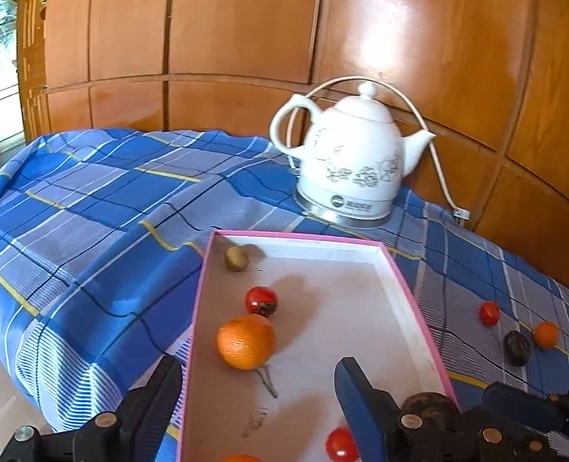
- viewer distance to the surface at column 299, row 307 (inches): 10.3
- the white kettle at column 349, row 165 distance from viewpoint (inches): 14.4
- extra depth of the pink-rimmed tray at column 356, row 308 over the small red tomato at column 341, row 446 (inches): 5.2
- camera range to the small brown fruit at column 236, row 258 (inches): 11.0
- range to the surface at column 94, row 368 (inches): 6.0
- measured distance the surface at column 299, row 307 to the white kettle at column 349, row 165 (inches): 7.9
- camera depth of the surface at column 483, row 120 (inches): 16.7
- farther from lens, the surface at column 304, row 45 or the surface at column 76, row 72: surface at column 76, row 72
